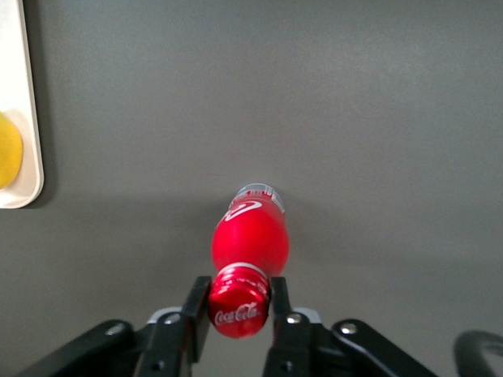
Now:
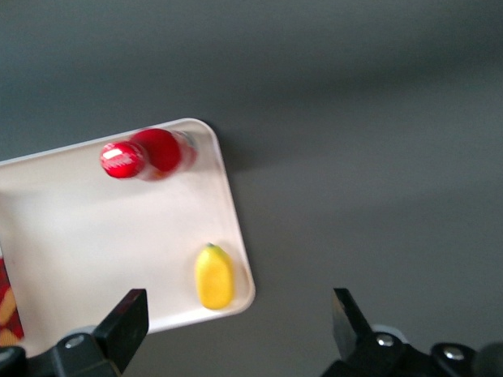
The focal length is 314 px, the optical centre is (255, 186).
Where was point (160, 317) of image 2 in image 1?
out of view
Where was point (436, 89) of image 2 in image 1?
out of view
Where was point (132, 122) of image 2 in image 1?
out of view
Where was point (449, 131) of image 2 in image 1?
[354, 19]
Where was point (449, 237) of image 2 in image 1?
[324, 177]
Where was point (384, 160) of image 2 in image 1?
[250, 42]
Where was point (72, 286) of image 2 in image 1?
out of view
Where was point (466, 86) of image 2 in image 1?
out of view
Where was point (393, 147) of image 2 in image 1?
[268, 25]
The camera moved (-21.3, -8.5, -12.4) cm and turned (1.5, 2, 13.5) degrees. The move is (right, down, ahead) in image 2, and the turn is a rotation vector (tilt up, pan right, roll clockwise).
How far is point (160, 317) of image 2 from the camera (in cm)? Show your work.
In image 1: out of view, so can't triangulate
Depth by eye ≈ 42.7 cm
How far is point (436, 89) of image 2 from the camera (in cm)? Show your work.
In image 1: out of view, so can't triangulate
Depth by eye ≈ 39.9 cm
